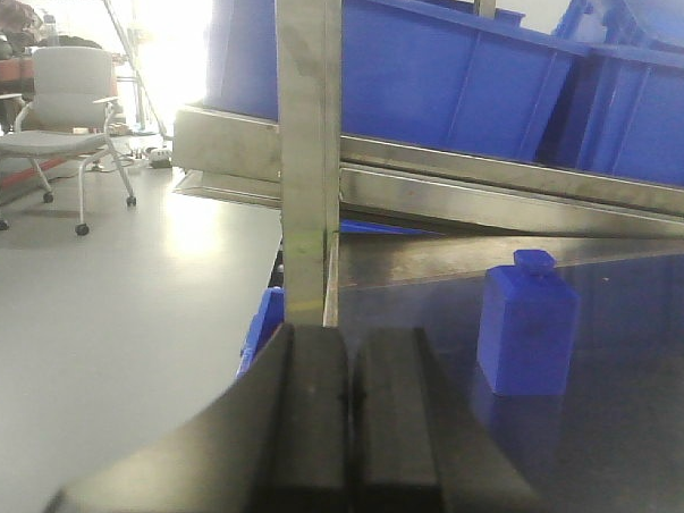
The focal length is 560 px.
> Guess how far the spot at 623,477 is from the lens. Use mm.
295 mm
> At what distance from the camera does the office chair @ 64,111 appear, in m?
2.810 m
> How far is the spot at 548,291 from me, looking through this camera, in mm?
333 mm
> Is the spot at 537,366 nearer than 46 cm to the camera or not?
Yes
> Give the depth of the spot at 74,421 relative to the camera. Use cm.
144.3 cm
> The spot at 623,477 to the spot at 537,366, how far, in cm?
7.4 cm
